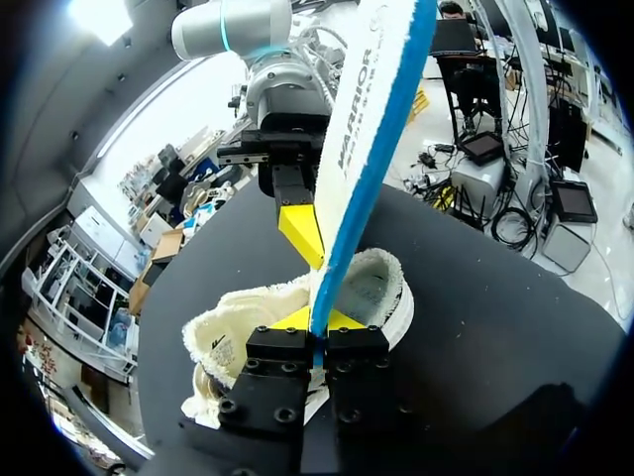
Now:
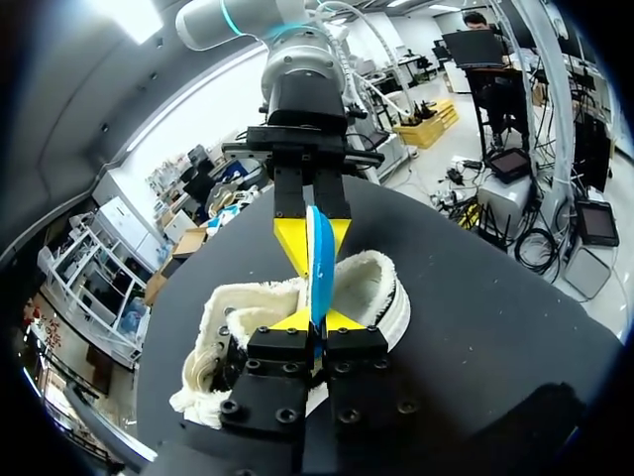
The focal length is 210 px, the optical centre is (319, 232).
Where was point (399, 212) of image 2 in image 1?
[381, 201]
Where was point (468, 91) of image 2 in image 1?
[438, 77]
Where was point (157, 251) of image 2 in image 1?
[135, 258]
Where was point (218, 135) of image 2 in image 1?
[187, 133]
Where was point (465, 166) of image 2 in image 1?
[437, 149]
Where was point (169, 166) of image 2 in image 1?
[140, 168]
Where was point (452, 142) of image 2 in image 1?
[423, 127]
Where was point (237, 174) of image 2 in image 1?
[209, 171]
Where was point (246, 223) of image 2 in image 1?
[228, 220]
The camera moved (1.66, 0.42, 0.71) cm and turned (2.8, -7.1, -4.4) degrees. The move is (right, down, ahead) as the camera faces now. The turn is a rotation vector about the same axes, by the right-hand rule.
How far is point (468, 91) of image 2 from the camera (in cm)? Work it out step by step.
In image 1: (438, 77)
Lens distortion: too large to triangulate
Depth ≈ 231.8 cm
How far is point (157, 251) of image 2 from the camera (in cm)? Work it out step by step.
In image 1: (135, 258)
Lens distortion: too large to triangulate
Depth ≈ 327.4 cm
